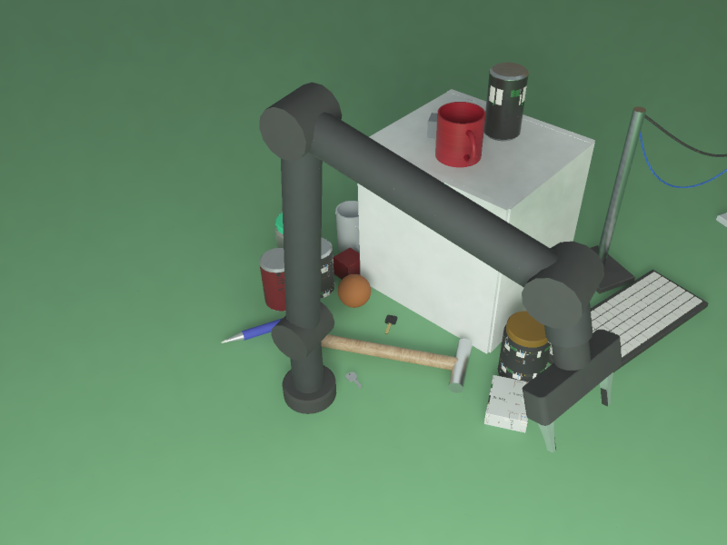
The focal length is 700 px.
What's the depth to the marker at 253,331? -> ~1.33 meters
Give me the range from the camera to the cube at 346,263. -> ~1.43 meters
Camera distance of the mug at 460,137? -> ~1.15 meters
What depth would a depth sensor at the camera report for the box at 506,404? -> ~1.17 meters
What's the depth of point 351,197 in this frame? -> ~1.70 meters
